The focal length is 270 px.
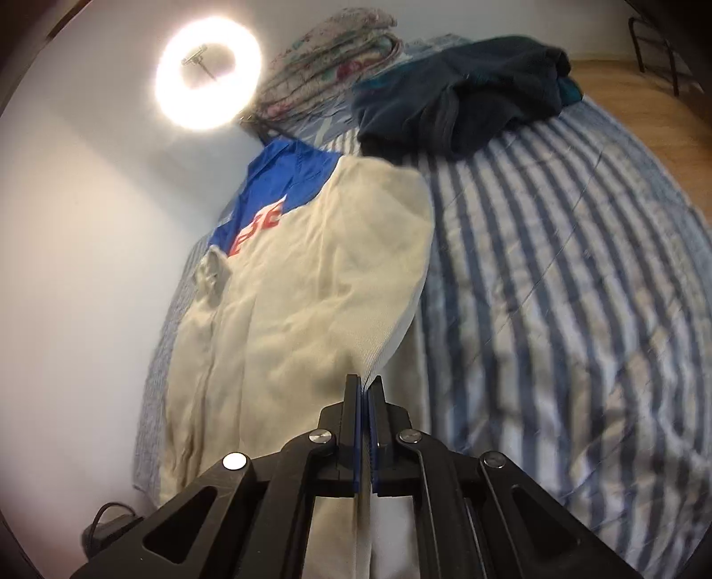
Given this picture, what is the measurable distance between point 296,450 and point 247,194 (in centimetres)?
65.5

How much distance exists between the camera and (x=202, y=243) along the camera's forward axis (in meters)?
0.67

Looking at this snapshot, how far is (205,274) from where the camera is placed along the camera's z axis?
438 mm

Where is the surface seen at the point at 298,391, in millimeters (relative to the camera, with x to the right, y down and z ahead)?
(-45, 66, 205)

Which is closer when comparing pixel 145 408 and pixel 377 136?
pixel 377 136

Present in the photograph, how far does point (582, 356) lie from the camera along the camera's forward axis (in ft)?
0.39

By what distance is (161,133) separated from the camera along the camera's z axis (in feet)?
2.15

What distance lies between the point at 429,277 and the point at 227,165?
1.09 meters

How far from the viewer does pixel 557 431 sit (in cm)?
11.3

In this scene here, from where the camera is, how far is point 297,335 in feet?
0.80

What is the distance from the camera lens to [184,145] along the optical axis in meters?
0.75

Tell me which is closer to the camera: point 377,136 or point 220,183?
point 377,136

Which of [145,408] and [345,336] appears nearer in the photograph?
[345,336]

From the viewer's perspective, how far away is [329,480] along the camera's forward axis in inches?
2.59

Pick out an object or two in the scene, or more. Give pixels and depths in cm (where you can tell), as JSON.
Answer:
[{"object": "ring light", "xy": [210, 73]}, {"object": "folded floral blanket", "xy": [329, 58]}, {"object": "blue yoke", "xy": [285, 178], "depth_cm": 49.8}, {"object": "striped bed cover", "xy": [556, 266], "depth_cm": 15.2}, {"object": "cream jacket", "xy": [302, 290], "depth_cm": 27.9}]

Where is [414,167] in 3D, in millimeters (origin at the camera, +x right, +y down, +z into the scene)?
(70, -168, 291)

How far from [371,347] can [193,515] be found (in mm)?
130

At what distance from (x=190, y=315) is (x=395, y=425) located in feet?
1.45
